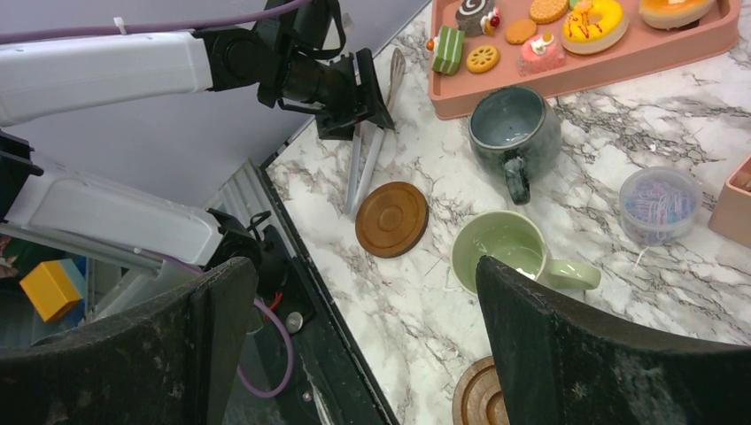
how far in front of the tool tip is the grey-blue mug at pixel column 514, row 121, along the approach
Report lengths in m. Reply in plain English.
Something like 0.266 m.
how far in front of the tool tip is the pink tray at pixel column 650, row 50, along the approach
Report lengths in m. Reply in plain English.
Something like 0.314 m.
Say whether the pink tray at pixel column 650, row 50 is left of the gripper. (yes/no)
no
